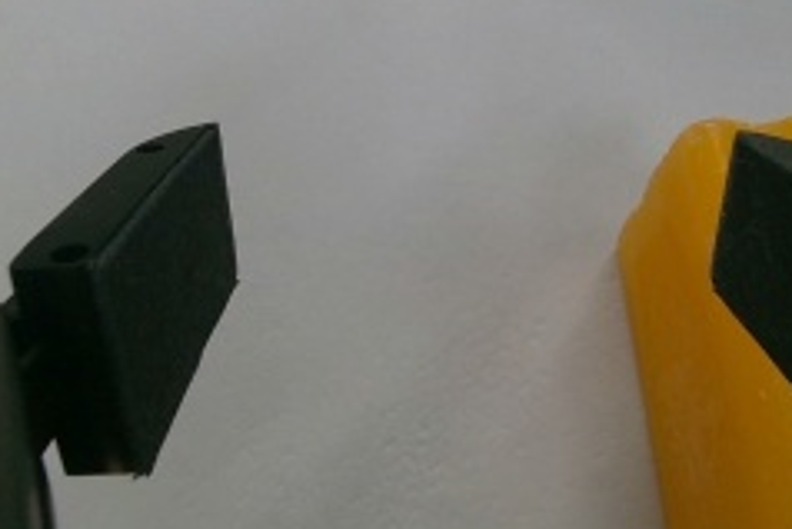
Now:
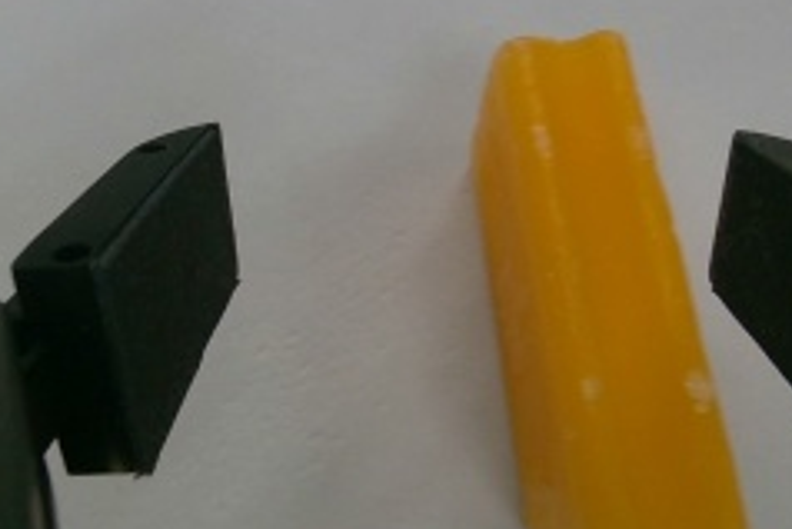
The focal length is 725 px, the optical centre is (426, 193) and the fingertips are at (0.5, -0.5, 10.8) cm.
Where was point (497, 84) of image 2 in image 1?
[678, 165]
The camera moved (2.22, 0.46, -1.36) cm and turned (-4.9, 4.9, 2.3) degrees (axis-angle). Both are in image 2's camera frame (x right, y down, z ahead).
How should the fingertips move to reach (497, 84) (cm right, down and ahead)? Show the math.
Match in image 1: (678, 165)
Lens distortion: small
Corrected for the turn = (678, 165) rotated by (4.9, -4.9, -2.3) degrees = (609, 95)
Shift in x = 609 - 497 = 112 px
Pixels from centre = 609 - 426 = 183 px
Depth = (focal length * move right - pixels from centre * move ahead) / shift = (725 * 2.22 - 183 * (-1.36)) / 112 = (1609.5 - (-248.88)) / 112 = 1858.38 / 112 = 16.6 cm
Right of the camera = (x - centre x) * depth / focal length = (497 - 426) * 16.6 / 725 = 1.6 cm
Down from the camera = (y - centre y) * depth / focal length = (84 - 193) * 16.6 / 725 = -2.5 cm
Offset = (right, down, depth) - fingertips = (1.6, -2.5, 16.6) - (0.5, -0.5, 10.8) = (1.1, -2.0, 5.8) cm
Would closing now pinch that exact spot? no
